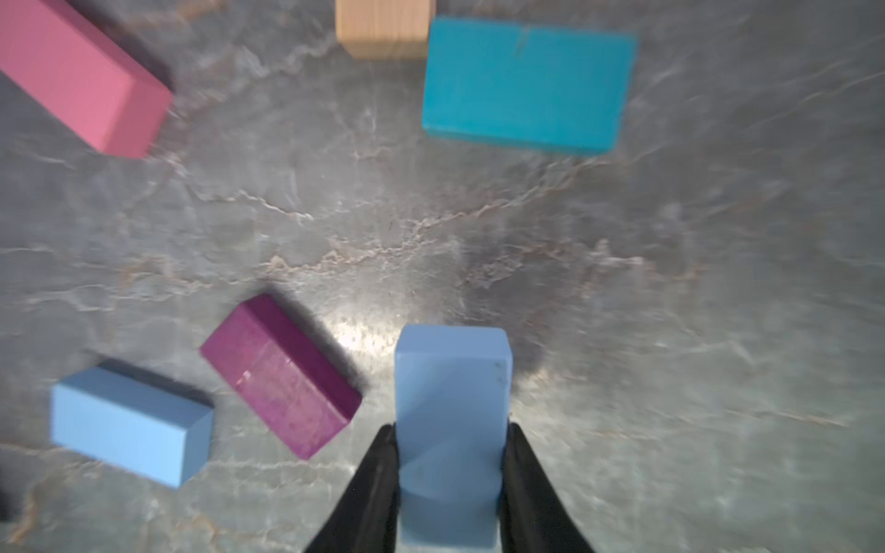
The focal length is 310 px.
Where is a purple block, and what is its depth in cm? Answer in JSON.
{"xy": [280, 376], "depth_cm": 11.8}
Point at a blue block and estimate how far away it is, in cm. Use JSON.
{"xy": [452, 378], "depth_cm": 7.6}
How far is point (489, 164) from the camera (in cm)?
11.2
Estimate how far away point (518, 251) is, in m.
0.116
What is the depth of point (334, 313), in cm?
12.7
